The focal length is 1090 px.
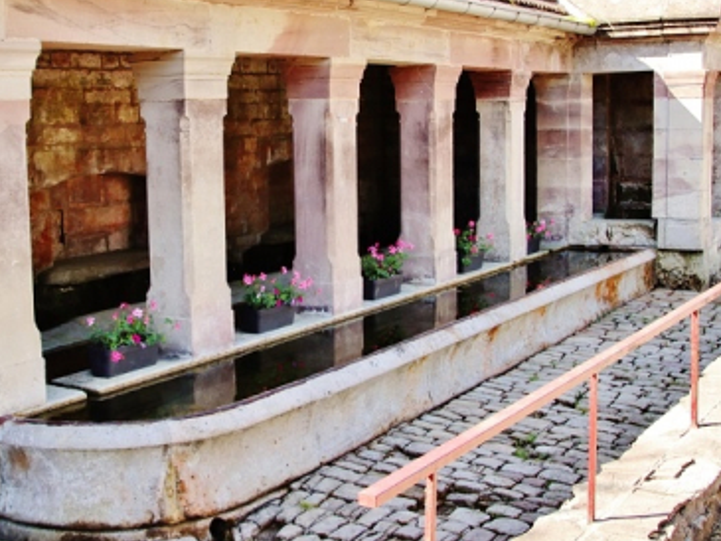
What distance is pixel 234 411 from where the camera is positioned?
6.20 metres

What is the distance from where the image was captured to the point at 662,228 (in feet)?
42.5

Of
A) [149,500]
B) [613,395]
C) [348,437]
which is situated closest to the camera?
[149,500]

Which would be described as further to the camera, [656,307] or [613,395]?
[656,307]

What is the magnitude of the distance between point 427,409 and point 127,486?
295 cm

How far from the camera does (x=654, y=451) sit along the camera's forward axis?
609 cm

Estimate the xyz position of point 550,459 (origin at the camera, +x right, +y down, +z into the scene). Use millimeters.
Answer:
(1220, 1219, 7279)

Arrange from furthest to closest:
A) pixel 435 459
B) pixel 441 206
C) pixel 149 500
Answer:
pixel 441 206 > pixel 149 500 > pixel 435 459

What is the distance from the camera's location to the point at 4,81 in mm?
6026

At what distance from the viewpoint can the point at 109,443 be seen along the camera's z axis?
18.9 ft

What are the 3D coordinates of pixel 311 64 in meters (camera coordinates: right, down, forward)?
(-0.40, -1.67, 8.79)

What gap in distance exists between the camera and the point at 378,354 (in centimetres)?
766

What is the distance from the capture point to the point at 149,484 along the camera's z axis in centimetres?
587

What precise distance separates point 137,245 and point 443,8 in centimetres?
372

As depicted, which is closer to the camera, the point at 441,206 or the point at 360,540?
the point at 360,540

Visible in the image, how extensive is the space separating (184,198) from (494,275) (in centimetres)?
464

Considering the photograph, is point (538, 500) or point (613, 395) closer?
point (538, 500)

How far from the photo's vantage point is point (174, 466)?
5.92 meters

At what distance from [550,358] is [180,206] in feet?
13.1

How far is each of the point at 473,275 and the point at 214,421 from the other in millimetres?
5276

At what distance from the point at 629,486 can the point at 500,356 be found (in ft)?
12.5

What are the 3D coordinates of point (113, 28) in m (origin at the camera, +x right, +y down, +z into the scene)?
(-1.52, -1.49, 6.61)

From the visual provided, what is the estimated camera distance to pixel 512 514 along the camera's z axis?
6362 mm
